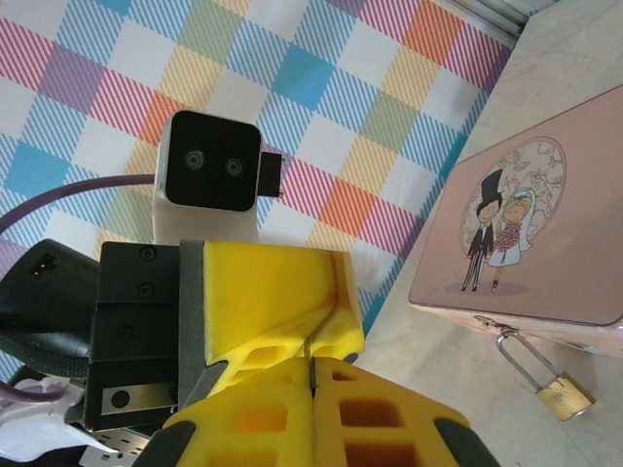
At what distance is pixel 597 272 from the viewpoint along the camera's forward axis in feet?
0.74

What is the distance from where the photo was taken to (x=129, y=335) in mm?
137

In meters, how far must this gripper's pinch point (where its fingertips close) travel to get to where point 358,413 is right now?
0.02

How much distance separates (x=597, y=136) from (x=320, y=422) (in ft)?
1.00

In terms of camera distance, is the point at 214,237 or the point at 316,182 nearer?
the point at 214,237

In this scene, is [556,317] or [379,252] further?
[379,252]

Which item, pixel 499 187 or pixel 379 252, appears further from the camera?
pixel 379 252

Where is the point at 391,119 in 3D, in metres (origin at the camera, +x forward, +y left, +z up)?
(0.705, -0.157, 0.214)

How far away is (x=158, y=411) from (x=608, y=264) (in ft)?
0.82

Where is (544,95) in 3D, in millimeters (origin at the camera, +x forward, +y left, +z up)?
(492, -309, 181)

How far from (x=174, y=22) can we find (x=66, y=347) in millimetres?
614

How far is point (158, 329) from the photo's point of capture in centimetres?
14.2

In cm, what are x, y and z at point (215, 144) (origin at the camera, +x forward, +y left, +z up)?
(17.0, 4.1, 4.0)

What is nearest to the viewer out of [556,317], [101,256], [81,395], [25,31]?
[101,256]

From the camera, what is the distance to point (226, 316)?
3.73 inches

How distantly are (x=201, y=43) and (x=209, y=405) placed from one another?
699 millimetres

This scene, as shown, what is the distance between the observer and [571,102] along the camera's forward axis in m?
0.44

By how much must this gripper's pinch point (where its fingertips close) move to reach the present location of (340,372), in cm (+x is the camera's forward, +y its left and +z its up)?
(-1.1, -0.6, 0.6)

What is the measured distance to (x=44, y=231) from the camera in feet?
2.22

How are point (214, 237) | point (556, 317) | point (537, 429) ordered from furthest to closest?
point (537, 429)
point (556, 317)
point (214, 237)

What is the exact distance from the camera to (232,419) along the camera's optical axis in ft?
0.22

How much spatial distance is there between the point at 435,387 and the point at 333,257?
42.5 cm

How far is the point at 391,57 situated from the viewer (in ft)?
2.25

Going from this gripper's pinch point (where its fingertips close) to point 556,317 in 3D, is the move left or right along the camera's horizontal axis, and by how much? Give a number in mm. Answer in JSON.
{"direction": "right", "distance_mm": 155}

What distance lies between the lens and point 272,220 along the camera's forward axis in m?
0.72

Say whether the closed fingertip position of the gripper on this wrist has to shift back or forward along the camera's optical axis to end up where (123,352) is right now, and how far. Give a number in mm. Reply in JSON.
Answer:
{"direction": "forward", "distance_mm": 41}

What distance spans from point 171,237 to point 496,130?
54.9 centimetres
